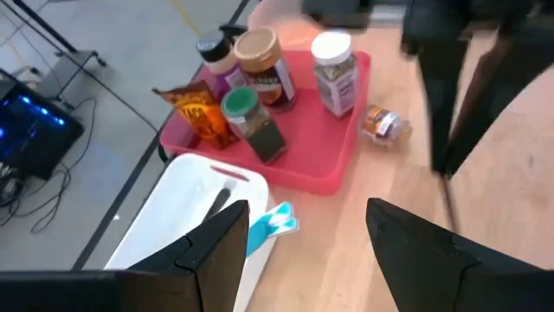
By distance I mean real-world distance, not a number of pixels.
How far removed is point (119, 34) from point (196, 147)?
113.36 inches

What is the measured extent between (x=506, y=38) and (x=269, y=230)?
21.3 cm

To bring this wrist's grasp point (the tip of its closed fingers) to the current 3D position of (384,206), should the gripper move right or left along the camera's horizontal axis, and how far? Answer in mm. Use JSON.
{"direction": "right", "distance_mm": 26}

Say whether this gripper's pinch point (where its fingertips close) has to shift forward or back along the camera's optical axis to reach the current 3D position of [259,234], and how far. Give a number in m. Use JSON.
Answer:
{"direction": "forward", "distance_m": 0.154}

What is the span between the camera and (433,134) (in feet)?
0.500

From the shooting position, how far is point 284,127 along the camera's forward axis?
414mm

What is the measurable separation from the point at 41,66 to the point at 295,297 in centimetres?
340.1

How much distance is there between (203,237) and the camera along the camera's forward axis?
0.074m

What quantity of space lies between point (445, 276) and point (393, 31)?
0.468 m

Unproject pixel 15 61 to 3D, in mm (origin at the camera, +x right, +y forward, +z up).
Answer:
(-2668, 2810, 977)

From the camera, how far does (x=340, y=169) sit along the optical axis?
294 mm

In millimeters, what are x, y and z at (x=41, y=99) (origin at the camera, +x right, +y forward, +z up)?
(-1594, 1856, 398)

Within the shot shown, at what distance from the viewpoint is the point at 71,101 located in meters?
2.330

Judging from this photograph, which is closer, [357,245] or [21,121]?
[357,245]

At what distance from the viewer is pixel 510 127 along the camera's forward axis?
1.031ft

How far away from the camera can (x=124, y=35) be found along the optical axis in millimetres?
2631

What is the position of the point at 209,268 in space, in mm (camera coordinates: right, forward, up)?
(-16, 66, -26)

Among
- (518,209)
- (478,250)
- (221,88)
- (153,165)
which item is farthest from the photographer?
(153,165)

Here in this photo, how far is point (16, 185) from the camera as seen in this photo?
1.915m

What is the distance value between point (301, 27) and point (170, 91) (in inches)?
11.07

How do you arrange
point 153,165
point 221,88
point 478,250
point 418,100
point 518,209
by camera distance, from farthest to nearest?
point 153,165 > point 221,88 > point 418,100 > point 518,209 > point 478,250

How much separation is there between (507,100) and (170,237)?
36.0 cm

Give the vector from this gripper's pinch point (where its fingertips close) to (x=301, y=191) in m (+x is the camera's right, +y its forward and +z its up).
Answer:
(0.018, 0.242, -0.021)

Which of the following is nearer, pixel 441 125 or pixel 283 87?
pixel 441 125

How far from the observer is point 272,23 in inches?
19.65

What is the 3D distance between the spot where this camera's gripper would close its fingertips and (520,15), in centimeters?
13.0

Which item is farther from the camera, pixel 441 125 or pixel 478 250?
pixel 441 125
